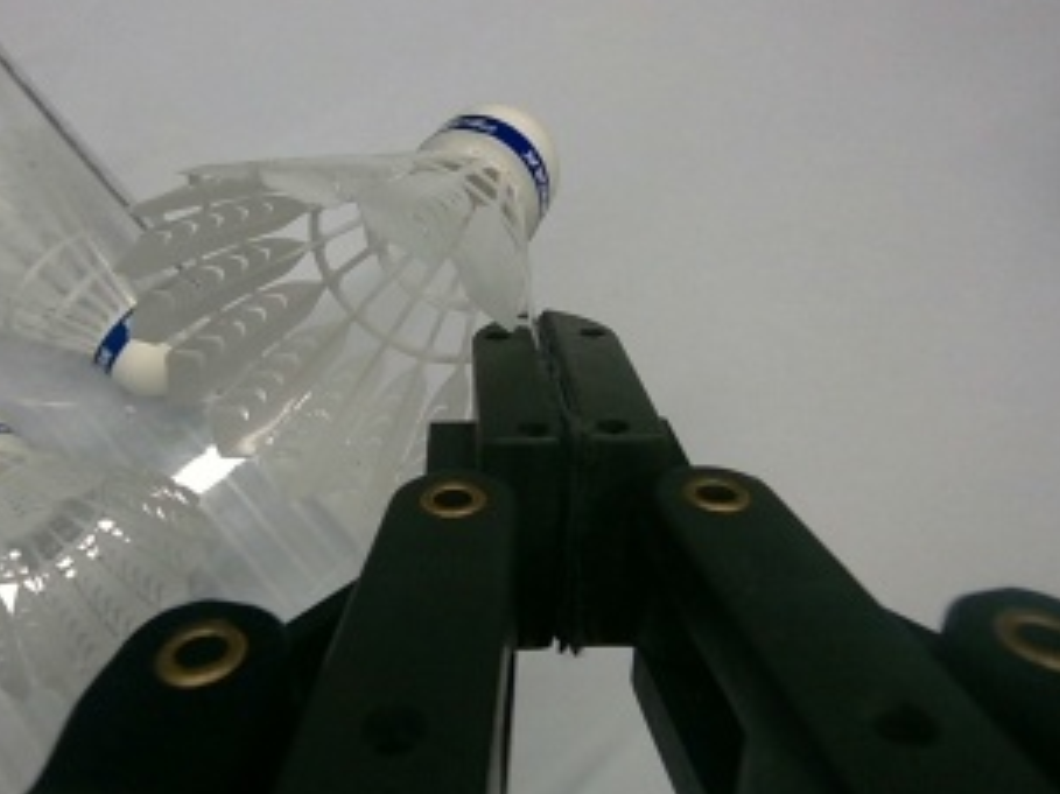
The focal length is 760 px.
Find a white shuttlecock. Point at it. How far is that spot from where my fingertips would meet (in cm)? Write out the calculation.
Where the fingertips would meet: at (520, 376), depth ~ 10.8 cm
White shuttlecock: at (82, 540), depth ~ 21.7 cm
Forward = object depth - fingertip depth = 21.7 - 10.8 = 10.9 cm
Right of the fingertips ~ -12.1 cm
Down from the fingertips ~ 4.2 cm
Straight-line distance = sqrt(forward**2 + right**2 + down**2) = sqrt(10.9**2 + (-12.1)**2 + 4.2**2) = 16.8 cm
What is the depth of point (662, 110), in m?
0.325
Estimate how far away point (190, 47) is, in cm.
30.7
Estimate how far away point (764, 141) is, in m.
0.324
